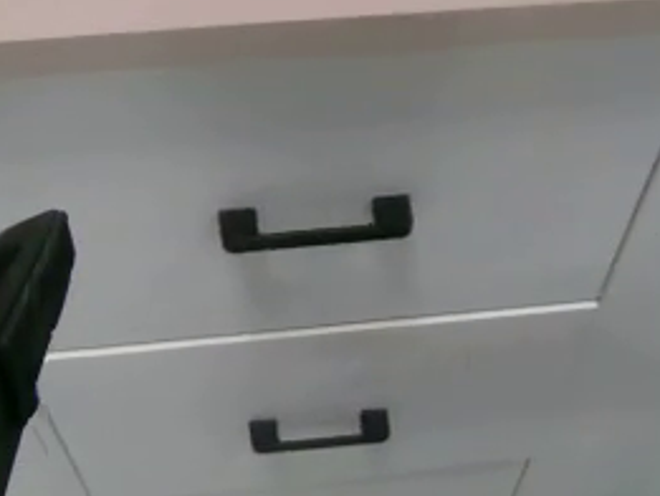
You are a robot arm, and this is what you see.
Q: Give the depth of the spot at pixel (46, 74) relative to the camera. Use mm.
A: 364mm
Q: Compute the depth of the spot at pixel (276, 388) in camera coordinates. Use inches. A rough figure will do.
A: 22in
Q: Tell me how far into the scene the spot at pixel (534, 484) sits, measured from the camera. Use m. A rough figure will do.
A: 0.75m
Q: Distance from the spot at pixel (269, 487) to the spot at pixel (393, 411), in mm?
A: 139mm
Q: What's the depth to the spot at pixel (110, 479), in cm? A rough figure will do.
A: 64cm
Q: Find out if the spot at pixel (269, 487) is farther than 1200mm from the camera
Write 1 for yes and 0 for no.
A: 0
